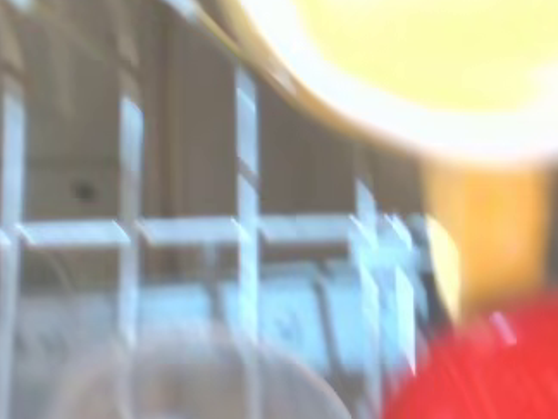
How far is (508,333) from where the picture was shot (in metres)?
0.222

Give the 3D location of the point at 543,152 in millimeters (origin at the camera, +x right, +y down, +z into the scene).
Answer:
(43, -9, 168)

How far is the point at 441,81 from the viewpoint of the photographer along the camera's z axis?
169 millimetres

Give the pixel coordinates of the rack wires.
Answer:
[6,245]

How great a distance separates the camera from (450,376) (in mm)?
225

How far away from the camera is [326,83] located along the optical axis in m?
0.168

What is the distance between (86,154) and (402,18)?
243 mm

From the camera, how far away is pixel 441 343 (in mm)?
235

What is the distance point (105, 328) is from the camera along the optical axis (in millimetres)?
324

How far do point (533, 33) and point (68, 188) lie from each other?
0.837ft

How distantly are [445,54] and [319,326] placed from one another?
155 millimetres

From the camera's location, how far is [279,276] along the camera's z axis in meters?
0.316

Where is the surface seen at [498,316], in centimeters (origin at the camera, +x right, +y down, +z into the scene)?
(4.8, 2.4, 22.6)

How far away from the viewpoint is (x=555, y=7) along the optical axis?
0.169 m
